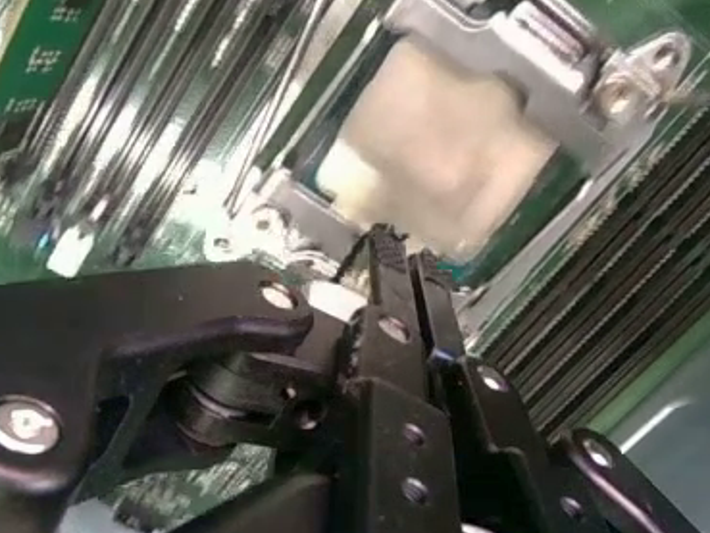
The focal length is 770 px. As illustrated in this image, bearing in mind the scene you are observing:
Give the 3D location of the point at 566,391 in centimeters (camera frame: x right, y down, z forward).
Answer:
(5.7, 3.4, 20.6)

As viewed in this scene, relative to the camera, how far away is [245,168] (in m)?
0.177

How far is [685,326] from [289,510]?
15.1 cm

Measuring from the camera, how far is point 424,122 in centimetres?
16.8

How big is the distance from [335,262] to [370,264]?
0.117 feet

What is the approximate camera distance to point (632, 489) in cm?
11.1

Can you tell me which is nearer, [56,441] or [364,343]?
[56,441]

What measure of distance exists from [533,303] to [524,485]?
10.5 centimetres

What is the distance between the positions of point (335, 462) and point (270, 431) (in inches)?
0.91

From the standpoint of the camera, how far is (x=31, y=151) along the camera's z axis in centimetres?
17.2

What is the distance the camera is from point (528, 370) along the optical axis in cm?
20.3

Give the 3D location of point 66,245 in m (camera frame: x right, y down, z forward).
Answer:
(-0.064, -0.005, 0.170)

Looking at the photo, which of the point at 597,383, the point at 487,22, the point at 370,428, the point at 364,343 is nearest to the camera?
the point at 370,428

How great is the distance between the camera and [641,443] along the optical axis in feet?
0.670

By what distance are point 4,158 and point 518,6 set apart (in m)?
0.113

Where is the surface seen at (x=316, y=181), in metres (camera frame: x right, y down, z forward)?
(-0.009, -0.019, 0.175)

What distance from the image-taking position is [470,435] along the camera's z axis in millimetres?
108

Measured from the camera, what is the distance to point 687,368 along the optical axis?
0.203 metres

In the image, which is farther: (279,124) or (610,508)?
(279,124)

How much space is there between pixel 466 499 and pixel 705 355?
0.124 m

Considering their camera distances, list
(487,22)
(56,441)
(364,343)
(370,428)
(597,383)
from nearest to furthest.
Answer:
(56,441), (370,428), (364,343), (487,22), (597,383)

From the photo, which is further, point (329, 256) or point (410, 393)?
point (329, 256)

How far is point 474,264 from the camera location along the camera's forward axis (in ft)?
0.613
